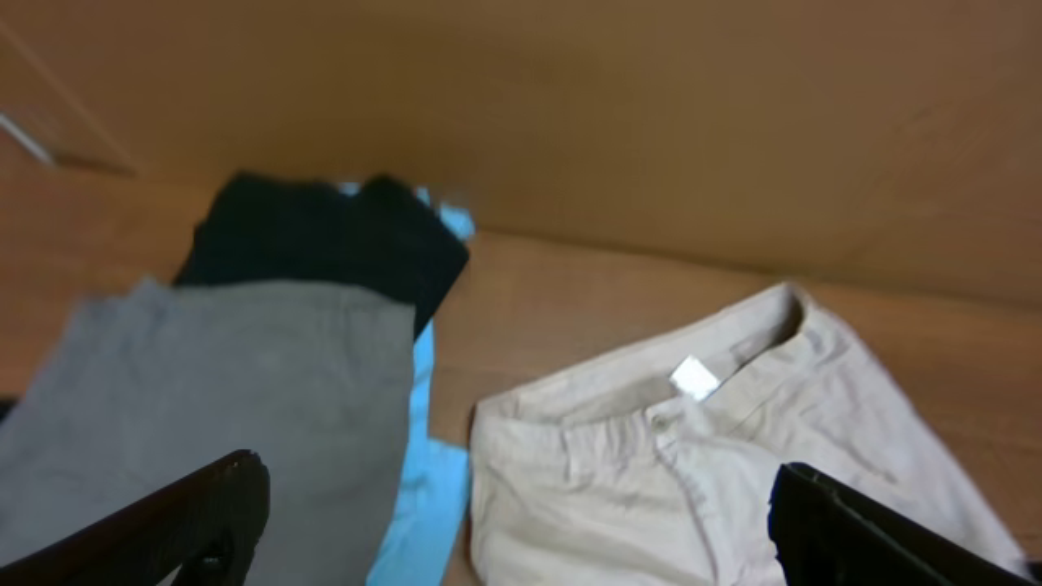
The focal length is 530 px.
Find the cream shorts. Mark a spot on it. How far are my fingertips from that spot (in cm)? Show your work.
Where the fingertips would meet: at (519, 481), depth ≈ 9.5 cm
Cream shorts: at (627, 469), depth ≈ 51.8 cm
Ahead = object depth - fingertip depth = 51.8 - 9.5 = 42.3 cm
Right of the fingertips ≈ 10.2 cm
Down from the fingertips ≈ 13.8 cm
Distance = sqrt(ahead^2 + right^2 + down^2) = sqrt(42.3^2 + 10.2^2 + 13.8^2) = 45.6 cm
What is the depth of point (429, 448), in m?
0.500
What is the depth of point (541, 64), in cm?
39.7
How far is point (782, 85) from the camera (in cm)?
39.5
